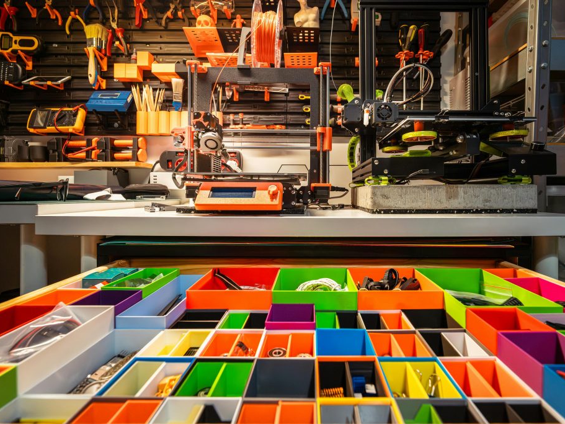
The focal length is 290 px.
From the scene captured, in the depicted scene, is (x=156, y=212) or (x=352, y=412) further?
(x=156, y=212)

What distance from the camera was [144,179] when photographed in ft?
10.1

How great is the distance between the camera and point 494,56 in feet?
7.02

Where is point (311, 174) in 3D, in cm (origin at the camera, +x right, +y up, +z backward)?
(17, 21, -158)

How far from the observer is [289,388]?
563 mm

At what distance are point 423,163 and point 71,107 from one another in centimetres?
361

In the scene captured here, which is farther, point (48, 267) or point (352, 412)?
point (48, 267)

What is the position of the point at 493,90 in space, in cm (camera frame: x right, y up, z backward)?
(162, 93, -213)

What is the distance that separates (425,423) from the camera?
45 cm

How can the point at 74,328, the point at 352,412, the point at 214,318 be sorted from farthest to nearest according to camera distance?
the point at 214,318, the point at 74,328, the point at 352,412

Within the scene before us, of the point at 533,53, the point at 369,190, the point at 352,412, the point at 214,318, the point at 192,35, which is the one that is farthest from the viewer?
the point at 192,35

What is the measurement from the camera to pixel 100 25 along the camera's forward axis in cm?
301

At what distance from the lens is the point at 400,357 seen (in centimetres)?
54

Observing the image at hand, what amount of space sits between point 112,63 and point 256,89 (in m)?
1.65

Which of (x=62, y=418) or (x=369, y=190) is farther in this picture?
(x=369, y=190)

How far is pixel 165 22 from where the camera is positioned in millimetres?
3094

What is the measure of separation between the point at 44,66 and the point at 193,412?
419 cm

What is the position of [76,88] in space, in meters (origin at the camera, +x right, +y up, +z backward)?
(-2.22, 1.34, -3.20)

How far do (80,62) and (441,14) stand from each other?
3863mm

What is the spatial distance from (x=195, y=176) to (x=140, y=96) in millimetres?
2428

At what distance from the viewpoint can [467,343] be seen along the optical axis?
0.63 m

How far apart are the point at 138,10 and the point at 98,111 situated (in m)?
1.13

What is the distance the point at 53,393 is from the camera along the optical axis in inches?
21.6
